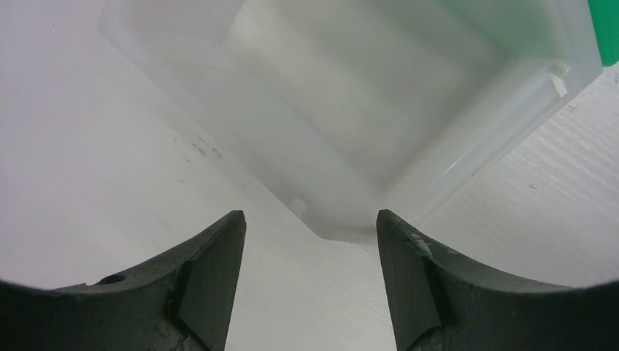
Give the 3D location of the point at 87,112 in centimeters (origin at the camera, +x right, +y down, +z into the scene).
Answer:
(-19.3, -5.5, 26.6)

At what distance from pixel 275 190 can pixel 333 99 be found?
7.6cm

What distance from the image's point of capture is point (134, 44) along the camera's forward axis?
234mm

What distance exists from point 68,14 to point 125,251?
205 millimetres

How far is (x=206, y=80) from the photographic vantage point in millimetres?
221

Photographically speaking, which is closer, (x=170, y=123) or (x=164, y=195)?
(x=170, y=123)

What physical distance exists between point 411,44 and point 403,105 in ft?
0.11

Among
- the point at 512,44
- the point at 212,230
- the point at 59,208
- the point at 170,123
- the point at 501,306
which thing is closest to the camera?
the point at 501,306

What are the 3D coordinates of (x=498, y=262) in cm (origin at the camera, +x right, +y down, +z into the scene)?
(11.2, 5.2, 19.0)

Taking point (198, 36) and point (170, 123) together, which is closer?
point (198, 36)

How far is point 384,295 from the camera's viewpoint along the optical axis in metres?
0.22

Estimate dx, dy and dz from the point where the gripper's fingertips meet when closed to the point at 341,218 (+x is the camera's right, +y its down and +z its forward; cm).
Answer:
(2.0, 1.0, 6.6)

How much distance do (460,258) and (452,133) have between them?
4.28 inches

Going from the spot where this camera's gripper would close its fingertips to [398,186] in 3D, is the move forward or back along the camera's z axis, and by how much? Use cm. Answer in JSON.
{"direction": "forward", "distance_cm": 4.8}

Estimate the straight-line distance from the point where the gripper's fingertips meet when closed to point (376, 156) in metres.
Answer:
0.07

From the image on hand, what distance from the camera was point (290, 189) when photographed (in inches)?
8.73

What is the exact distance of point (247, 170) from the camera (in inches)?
9.06

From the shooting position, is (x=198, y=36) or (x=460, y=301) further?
(x=198, y=36)

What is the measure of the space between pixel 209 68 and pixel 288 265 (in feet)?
0.50

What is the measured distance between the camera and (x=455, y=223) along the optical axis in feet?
0.63

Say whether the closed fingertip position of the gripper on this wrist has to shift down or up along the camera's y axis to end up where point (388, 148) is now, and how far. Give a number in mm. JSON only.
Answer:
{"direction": "up", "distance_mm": 35}

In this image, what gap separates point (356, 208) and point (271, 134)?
0.08 meters

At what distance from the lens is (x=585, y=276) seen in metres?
0.18

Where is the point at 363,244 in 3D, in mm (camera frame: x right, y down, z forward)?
(33, 47, 216)

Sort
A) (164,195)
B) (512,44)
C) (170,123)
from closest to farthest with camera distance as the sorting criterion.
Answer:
(512,44)
(170,123)
(164,195)

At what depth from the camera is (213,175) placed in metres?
0.24

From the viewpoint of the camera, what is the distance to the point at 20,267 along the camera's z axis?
0.36 meters
